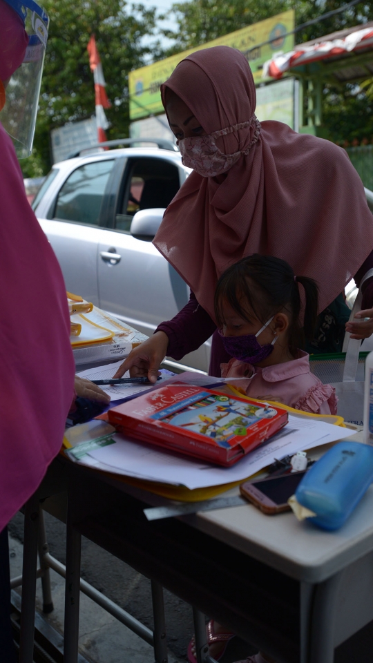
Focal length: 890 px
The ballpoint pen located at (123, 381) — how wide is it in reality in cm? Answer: About 1.0 centimeters
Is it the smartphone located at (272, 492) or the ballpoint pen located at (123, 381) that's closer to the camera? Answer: The smartphone
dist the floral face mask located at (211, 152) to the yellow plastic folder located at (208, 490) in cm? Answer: About 79.7 centimeters
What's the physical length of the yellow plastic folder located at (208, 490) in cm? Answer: About 29.9 centimeters
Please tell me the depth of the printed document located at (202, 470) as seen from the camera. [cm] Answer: About 107.5 centimeters
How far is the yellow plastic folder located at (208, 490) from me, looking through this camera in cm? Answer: About 104.7 centimeters
